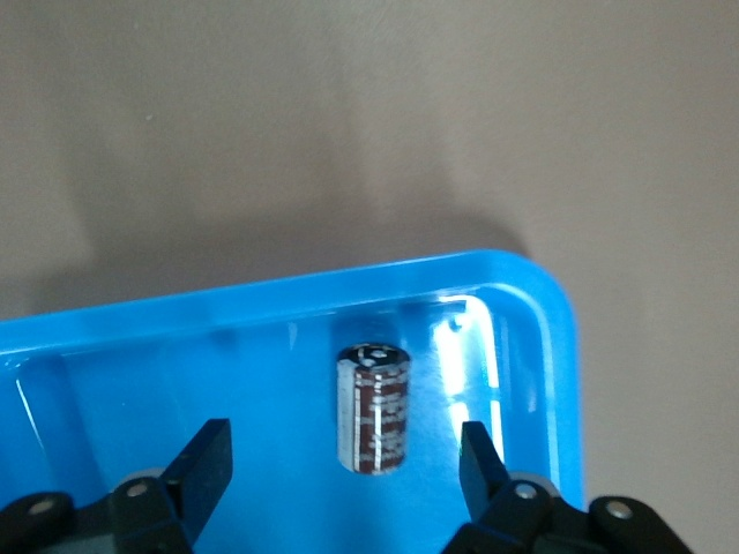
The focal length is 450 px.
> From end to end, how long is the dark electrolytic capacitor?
5.2 centimetres
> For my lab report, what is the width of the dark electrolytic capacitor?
2.7 centimetres
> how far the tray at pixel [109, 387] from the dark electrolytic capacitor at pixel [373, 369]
12.4 centimetres
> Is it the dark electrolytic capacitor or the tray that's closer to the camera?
The dark electrolytic capacitor
